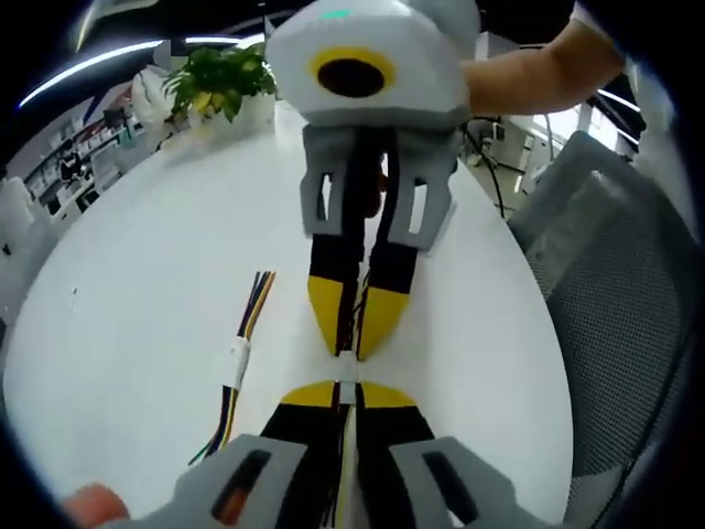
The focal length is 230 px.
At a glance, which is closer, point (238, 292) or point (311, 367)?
point (311, 367)

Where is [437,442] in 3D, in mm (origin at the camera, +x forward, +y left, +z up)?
(52, -26, -50)

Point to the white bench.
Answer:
(132, 298)

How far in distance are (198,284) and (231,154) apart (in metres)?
0.39

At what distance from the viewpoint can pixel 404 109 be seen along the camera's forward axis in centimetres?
7.5

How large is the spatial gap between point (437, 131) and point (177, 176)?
1.730 ft

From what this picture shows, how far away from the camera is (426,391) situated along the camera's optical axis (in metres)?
0.12

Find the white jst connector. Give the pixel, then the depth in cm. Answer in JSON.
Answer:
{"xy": [346, 378], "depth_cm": 12.4}

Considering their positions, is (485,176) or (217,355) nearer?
(217,355)

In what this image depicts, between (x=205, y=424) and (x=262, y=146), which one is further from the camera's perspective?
(x=262, y=146)

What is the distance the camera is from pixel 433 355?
0.449 feet

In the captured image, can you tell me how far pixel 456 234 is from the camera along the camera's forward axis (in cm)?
22.1

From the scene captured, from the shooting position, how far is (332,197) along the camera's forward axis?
0.12 meters

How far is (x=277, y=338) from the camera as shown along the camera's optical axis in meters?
0.14

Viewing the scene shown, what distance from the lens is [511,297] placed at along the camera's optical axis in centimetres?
16.6

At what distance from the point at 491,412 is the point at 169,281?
285mm

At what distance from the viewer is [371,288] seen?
115 millimetres

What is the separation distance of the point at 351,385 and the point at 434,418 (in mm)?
53

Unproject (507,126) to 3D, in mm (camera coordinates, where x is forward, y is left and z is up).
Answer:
(2046, -2027, 1910)
